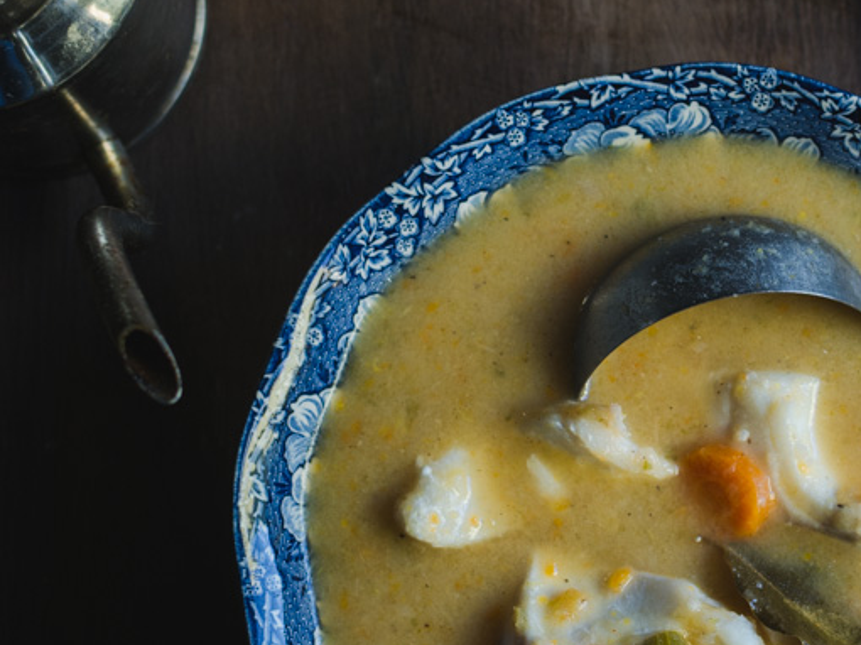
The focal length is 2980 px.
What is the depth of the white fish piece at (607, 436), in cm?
87.6
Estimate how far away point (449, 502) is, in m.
0.88
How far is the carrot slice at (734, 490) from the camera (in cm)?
87.9
